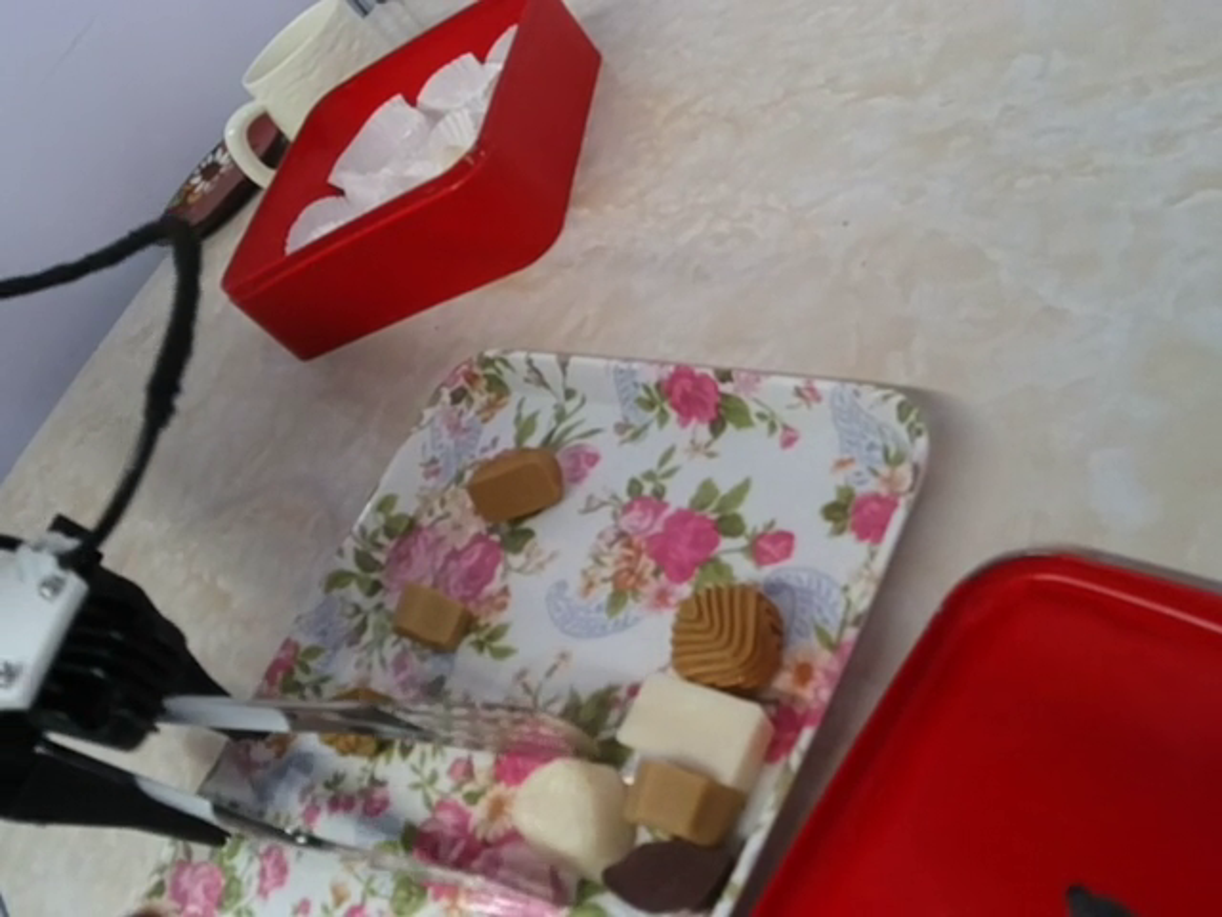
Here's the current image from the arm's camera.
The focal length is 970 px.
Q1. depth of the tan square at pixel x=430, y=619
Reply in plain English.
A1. About 30.8 centimetres.

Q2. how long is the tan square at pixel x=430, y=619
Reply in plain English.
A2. I'd say 2.4 centimetres.

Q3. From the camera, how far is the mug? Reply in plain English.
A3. Its depth is about 59.6 centimetres.

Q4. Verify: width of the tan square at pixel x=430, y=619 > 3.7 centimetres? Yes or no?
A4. No

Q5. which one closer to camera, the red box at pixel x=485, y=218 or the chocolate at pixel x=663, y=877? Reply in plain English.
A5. The chocolate.

